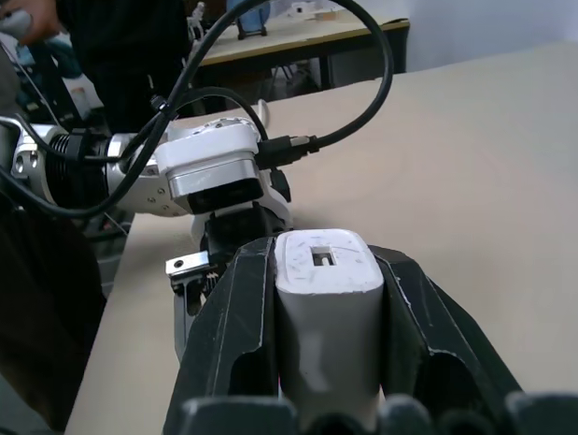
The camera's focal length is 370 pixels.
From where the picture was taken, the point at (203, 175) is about 169 mm away.
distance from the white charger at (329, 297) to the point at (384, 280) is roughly 14 mm
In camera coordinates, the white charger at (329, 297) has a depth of 68 mm.
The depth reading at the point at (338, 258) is 78 mm.
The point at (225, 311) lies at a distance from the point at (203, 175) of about 115 mm.
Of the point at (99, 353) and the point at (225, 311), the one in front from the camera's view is the point at (225, 311).
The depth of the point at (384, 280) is 75 mm.
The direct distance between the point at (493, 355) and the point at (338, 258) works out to 33 mm.
